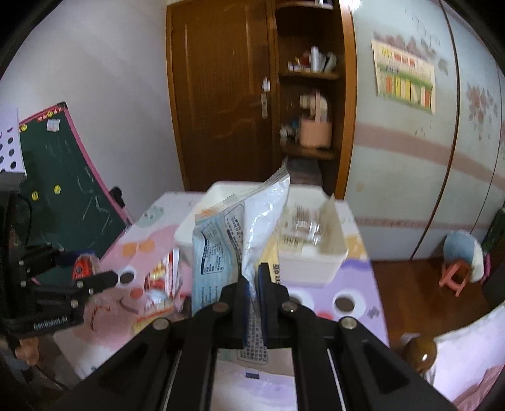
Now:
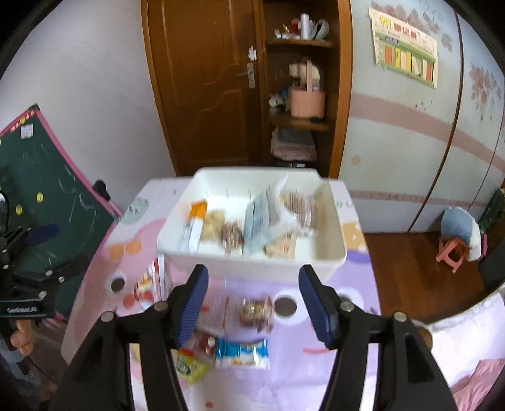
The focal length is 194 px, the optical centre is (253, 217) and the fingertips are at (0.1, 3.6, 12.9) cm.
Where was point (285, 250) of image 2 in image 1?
[291, 254]
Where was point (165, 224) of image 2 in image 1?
[180, 227]
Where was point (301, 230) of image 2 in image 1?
[307, 236]
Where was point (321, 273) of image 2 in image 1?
[324, 269]
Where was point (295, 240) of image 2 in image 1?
[301, 247]
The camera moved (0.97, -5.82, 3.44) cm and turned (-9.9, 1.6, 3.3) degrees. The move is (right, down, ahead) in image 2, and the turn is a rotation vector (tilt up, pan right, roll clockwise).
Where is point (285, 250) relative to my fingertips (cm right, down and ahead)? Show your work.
Same point in image 1: (291, 254)
Lens distortion: small
With the camera's turn undone = (291, 254) rotated by (9.9, -1.6, -3.3) degrees = (286, 218)
Parallax in y = 218 - 250 = -32 px
Pixels from centre = 218 - 217 = 1 px
Depth = (focal length × move down - pixels from centre × move ahead) / parallax = (194 × (-5.82) - 1 × 3.44) / (-32) = (-1129.08 - 3.44) / (-32) = -1132.52 / (-32) = 35.4 cm
Right of the camera ≈ 6.0 cm
Down from the camera ≈ 6.2 cm
From the fingertips = (right, down, depth) - fingertips = (6.0, 6.2, 35.4) - (0.1, 3.6, 12.9) = (5.9, 2.6, 22.5) cm
Between the fingers? no
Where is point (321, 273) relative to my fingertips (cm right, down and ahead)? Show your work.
Same point in image 1: (324, 269)
Lens distortion: small
With the camera's turn undone = (324, 269) rotated by (9.9, -1.6, -3.3) degrees = (318, 230)
Parallax in y = 230 - 273 = -43 px
Pixels from centre = 230 - 217 = 13 px
Depth = (focal length × move down - pixels from centre × move ahead) / parallax = (194 × (-5.82) - 13 × 3.44) / (-43) = (-1129.08 - 44.72) / (-43) = -1173.8 / (-43) = 27.3 cm
Right of the camera ≈ 10.3 cm
Down from the camera ≈ 8.4 cm
From the fingertips = (right, down, depth) - fingertips = (10.3, 8.4, 27.3) - (0.1, 3.6, 12.9) = (10.2, 4.8, 14.4) cm
Between the fingers? no
